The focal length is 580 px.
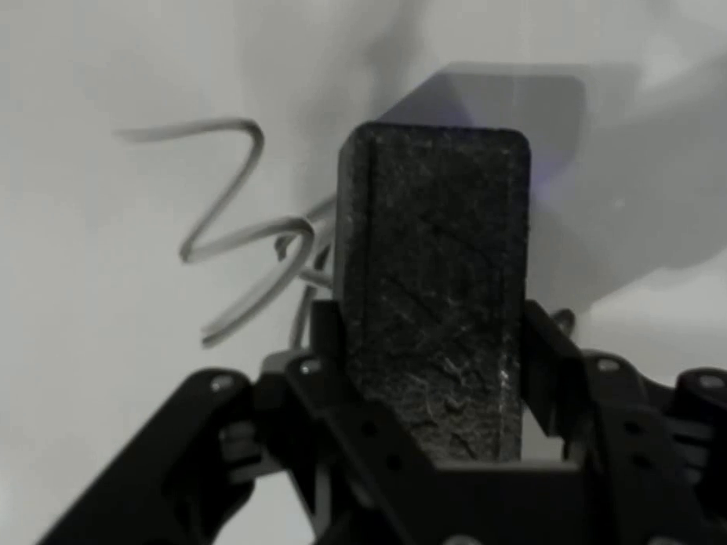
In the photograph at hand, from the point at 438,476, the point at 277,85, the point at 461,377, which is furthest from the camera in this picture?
the point at 277,85

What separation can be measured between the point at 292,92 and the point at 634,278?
126 millimetres

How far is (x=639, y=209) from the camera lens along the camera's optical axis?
0.195 m

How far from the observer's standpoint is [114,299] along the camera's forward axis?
0.574 ft

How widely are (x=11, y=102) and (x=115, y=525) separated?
0.472 feet

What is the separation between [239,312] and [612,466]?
12.0cm

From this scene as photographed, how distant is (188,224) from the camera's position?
0.578 ft

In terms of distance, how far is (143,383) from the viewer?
0.587 feet

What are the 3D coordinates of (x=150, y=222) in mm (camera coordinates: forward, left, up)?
(174, 66, 16)

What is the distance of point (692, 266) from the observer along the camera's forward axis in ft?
0.653

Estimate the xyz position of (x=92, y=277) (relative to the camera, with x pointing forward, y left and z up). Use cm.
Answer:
(17.3, 8.5, -0.2)

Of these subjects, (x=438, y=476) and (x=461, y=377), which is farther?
(x=461, y=377)

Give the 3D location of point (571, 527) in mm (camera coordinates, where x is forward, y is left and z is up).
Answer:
(86, -30, -37)

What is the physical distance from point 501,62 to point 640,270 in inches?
3.21

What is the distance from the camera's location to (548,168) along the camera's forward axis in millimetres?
190

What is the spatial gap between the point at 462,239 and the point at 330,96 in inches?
2.54

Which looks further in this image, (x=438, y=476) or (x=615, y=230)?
(x=615, y=230)

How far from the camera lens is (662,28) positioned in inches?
7.50

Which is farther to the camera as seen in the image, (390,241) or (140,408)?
(140,408)

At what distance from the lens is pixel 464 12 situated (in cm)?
18.2

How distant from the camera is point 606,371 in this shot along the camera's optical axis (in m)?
0.126

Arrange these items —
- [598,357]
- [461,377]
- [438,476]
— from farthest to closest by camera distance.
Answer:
1. [461,377]
2. [598,357]
3. [438,476]

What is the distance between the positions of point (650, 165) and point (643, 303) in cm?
4.5
